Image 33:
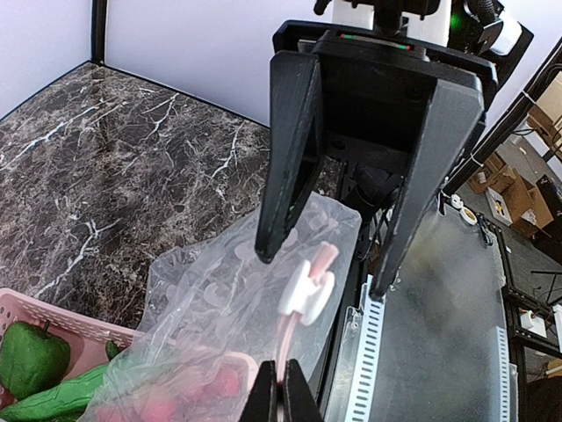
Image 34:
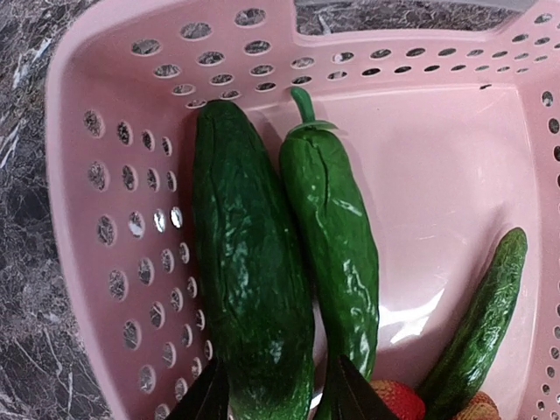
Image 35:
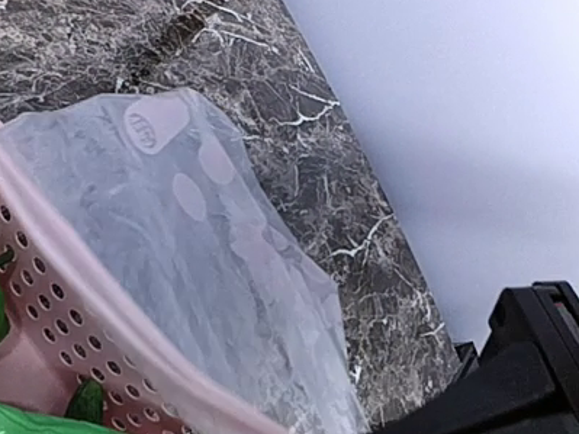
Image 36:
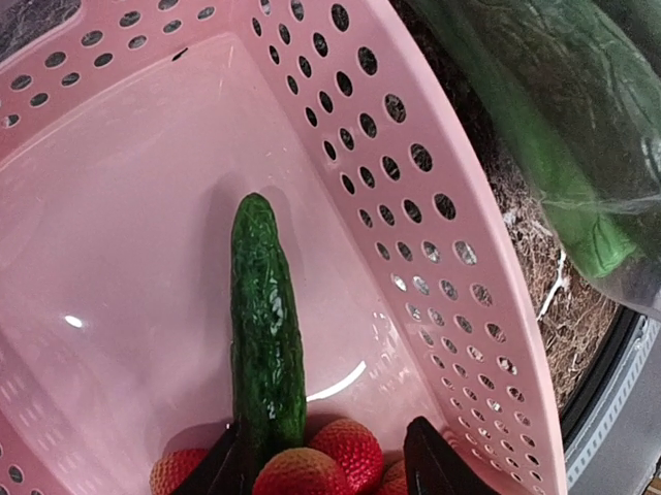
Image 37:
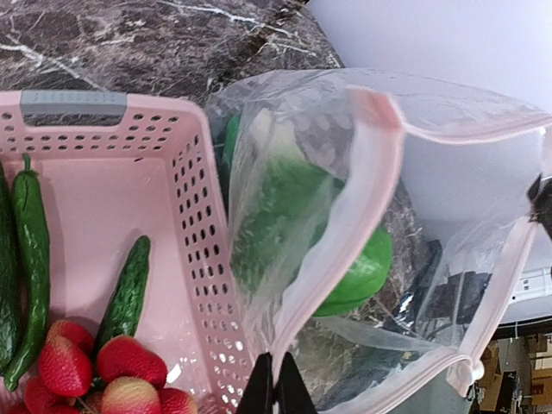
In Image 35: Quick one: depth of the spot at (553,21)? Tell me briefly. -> 59.4 cm, roughly.
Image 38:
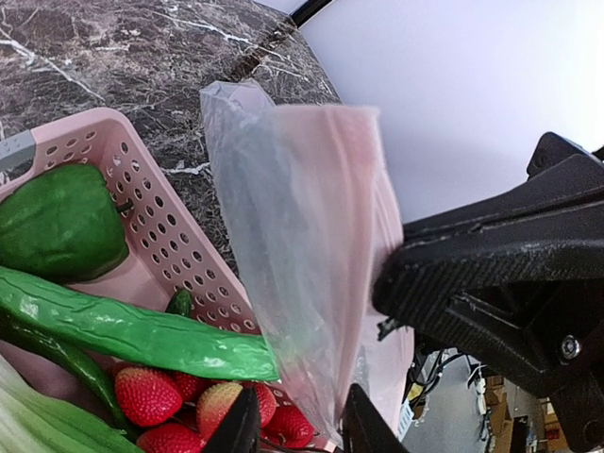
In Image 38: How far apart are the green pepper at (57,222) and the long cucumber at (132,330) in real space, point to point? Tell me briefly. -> Best guess: 7.6 cm.
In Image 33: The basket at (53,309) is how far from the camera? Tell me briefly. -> Maybe 23.5 cm.
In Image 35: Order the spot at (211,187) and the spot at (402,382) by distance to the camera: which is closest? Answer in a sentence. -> The spot at (211,187) is nearer the lens.
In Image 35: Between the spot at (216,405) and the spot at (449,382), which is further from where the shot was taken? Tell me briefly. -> Farther: the spot at (449,382)
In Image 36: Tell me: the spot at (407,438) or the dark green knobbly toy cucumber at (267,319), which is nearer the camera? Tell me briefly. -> The spot at (407,438), by the look of it.
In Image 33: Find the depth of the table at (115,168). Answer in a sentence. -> It's roughly 46.0 cm from the lens.
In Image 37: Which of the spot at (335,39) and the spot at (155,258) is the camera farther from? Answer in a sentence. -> My answer is the spot at (335,39).
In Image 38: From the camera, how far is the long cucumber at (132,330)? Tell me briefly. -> Roughly 15.6 cm from the viewpoint.
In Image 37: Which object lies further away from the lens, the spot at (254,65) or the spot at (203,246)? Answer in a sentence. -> The spot at (254,65) is deeper.
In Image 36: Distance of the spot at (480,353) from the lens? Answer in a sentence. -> That's 11.4 cm.
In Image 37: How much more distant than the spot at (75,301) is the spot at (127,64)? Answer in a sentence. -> Depth difference is 8.7 cm.
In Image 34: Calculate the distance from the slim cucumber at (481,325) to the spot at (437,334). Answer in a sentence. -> They're about 2.9 cm apart.
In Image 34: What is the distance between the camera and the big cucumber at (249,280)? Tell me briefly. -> 9.5 cm or so.
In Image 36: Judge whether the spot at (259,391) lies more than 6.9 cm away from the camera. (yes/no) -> Yes
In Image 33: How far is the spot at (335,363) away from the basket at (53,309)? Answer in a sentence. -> I'd say 35.6 cm.
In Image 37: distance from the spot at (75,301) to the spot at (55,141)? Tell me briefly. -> Roughly 12.8 cm.
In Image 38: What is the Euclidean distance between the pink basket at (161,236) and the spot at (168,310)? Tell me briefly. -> 5.4 cm or so.
